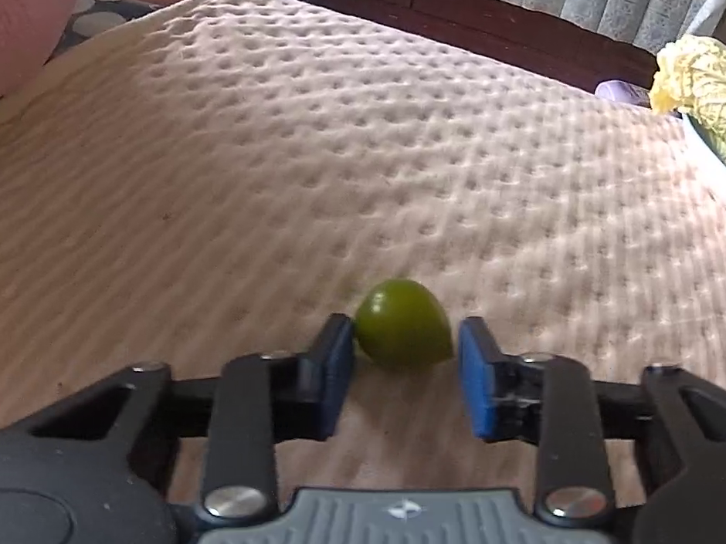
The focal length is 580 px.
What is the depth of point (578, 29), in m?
1.544
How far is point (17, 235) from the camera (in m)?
0.167
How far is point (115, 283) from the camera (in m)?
0.166
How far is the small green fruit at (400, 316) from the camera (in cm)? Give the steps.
Actual size ≈ 2.6 cm
Endpoints: (395, 278), (408, 369)
Size in the image = √((408 - 395)² + (369 - 278)²) = 92 px
Depth = focal length · actual size / size in the image = 580 · 2.6 / 92 = 16.4 cm
